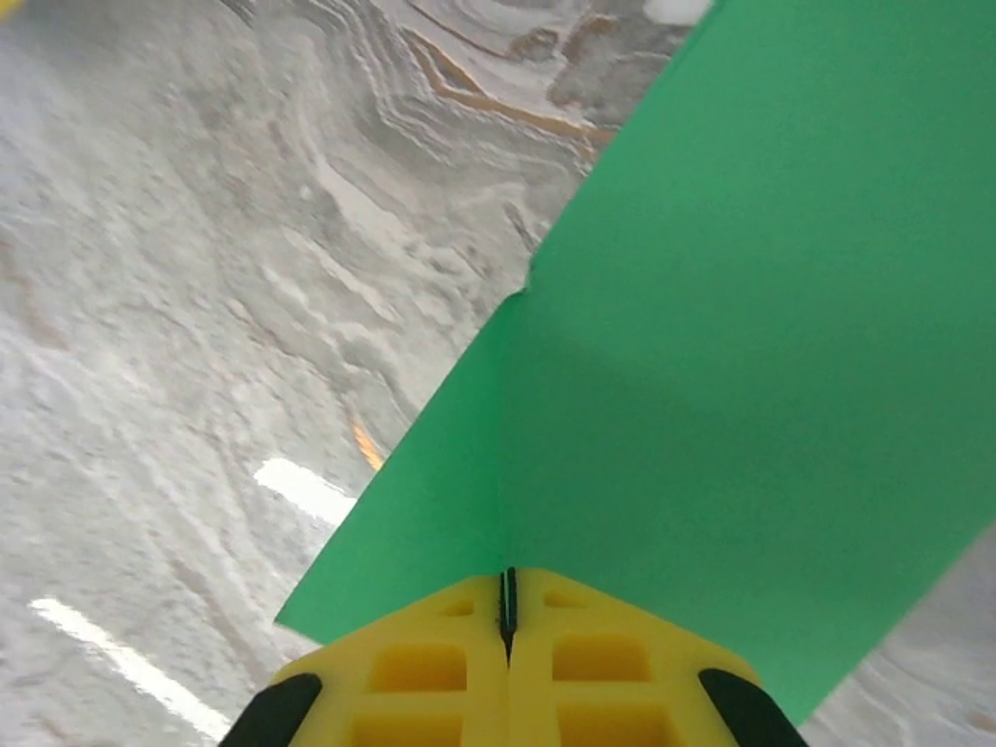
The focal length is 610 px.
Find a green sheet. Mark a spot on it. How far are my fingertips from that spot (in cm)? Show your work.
Where the fingertips would meet: at (506, 604), depth ≈ 9.3 cm
Green sheet: at (724, 419), depth ≈ 11.4 cm
Ahead = object depth - fingertip depth = 11.4 - 9.3 = 2.1 cm
Right of the fingertips ≈ 4.1 cm
Down from the fingertips ≈ -2.7 cm
Straight-line distance = √(ahead² + right² + down²) = √(2.1² + 4.1² + (-2.7)²) = 5.3 cm
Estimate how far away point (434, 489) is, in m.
0.130
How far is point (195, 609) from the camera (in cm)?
14.5
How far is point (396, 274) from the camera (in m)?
0.129
